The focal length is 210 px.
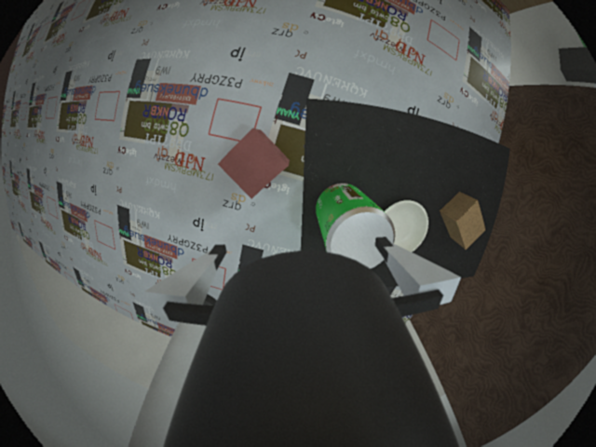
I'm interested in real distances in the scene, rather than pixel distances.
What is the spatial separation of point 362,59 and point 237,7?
197 mm

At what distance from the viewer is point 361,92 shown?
23.7 centimetres

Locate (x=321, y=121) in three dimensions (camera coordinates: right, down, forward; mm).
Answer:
(31, -134, 253)

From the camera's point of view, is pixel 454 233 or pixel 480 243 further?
pixel 480 243

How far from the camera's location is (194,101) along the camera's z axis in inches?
9.27

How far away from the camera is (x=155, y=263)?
1.109 feet

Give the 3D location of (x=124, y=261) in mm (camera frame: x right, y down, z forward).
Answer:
(-372, 81, 338)

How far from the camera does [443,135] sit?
255 millimetres

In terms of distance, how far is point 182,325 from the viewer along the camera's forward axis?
294 millimetres

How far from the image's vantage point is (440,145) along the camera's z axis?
26.2cm

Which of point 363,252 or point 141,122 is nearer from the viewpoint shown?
point 363,252

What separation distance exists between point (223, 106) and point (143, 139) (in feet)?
0.474

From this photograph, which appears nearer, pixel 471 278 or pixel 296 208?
pixel 296 208

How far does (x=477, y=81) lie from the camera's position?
8.30 inches

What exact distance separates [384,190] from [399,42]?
23.6cm

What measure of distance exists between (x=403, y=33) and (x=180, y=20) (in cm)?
33.9

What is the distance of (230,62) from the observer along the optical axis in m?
0.216
